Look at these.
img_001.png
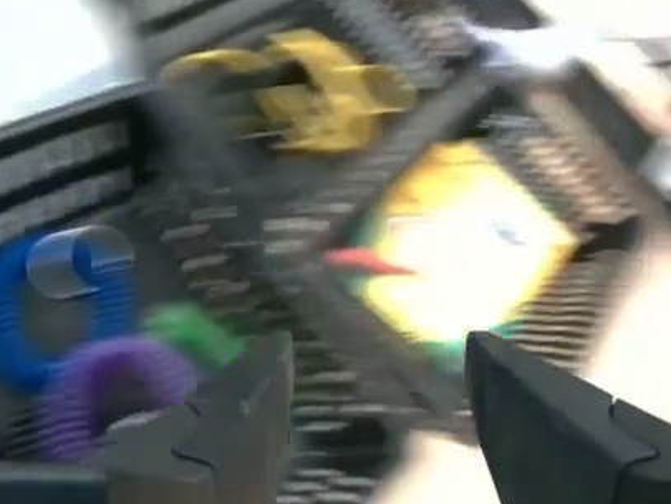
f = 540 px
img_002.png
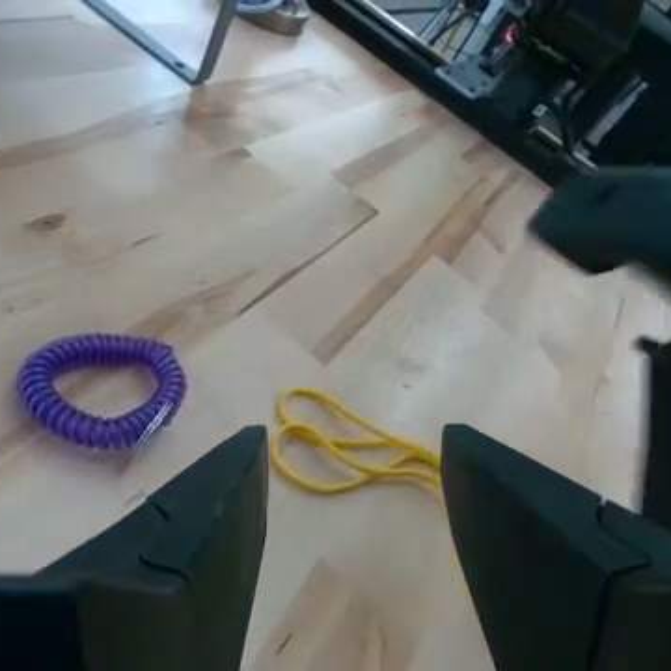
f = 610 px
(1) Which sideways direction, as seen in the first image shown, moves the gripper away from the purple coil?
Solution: Right.
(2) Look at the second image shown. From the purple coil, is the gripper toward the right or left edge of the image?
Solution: Right.
